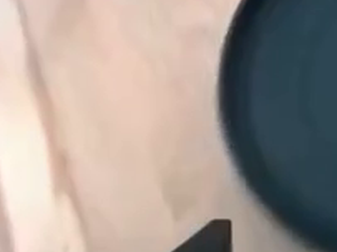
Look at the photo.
Measured from the camera, the surface at [329, 134] is 23 centimetres away.
The depth at the surface at [306, 173] is 23 centimetres.
The direct distance between the surface at [306, 173] and the surface at [254, 147] works out to 3 centimetres.
In this photo, of the surface at [254, 147] and the surface at [178, 149], the one closer to the camera is the surface at [254, 147].
From the lens, the surface at [185, 98] is about 29 centimetres away.
In this image, the depth of the surface at [160, 62] is roughly 31 centimetres.
